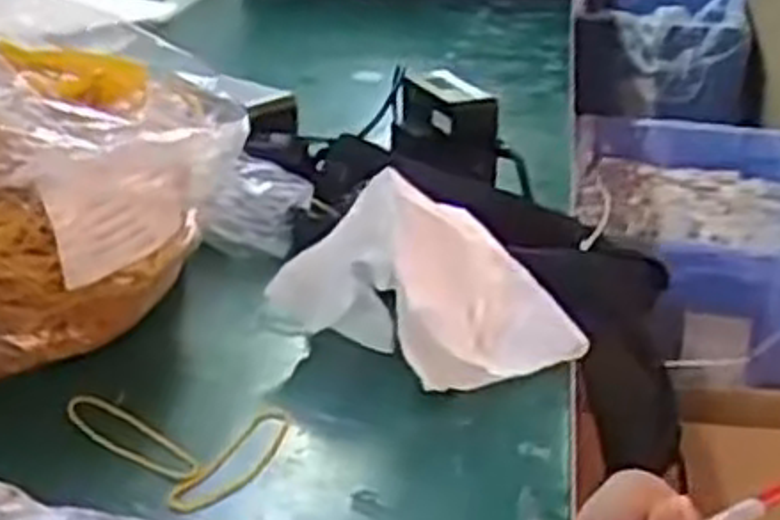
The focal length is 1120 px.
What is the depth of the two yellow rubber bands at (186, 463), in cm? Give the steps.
Endpoints: (65, 414), (289, 433)
Real span ≈ 9.6 cm
Span in pixels = √((289 - 65)² + (433 - 414)²) = 225 px
Distance from the camera = focal length · real span / span in pixels = 1120 · 9.6 / 225 = 47.8 cm
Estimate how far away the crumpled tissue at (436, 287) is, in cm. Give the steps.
Endpoints: (339, 221), (581, 358)
Real span ≈ 13.2 cm
Span in pixels = √((581 - 339)² + (358 - 221)²) = 278 px
Distance from the camera = focal length · real span / span in pixels = 1120 · 13.2 / 278 = 53.2 cm
